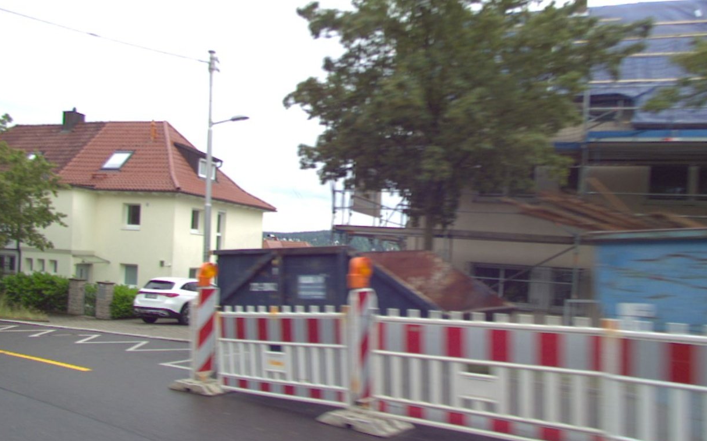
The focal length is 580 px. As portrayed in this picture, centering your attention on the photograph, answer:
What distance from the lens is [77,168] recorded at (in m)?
29.7

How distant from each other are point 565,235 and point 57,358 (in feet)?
35.2

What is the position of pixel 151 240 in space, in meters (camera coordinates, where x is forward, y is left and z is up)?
(26.48, 9.12, -0.93)

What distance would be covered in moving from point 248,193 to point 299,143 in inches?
884

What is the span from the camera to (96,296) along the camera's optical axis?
2314 centimetres

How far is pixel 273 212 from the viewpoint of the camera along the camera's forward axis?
3371cm

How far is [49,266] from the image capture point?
88.0ft

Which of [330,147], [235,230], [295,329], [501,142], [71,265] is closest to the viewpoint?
[295,329]

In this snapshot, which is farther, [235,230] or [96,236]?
[235,230]

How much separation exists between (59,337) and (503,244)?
36.4 feet

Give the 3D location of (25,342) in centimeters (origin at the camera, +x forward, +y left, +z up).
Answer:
(1210, 683, -248)

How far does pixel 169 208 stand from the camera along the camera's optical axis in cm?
2626

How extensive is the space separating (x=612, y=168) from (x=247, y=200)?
68.5 feet

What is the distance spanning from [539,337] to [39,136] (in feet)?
116

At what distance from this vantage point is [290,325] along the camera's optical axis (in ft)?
19.8

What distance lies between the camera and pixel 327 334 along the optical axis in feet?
18.7

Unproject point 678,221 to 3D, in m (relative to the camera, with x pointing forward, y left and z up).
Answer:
(5.16, -2.92, -0.01)

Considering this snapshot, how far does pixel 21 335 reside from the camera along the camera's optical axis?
1364cm

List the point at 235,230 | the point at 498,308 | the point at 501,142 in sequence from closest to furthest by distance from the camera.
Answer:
1. the point at 498,308
2. the point at 501,142
3. the point at 235,230

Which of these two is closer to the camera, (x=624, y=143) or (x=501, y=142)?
(x=501, y=142)

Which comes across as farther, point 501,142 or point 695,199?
point 695,199

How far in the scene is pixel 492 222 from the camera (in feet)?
50.9

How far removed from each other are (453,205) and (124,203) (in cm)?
2100
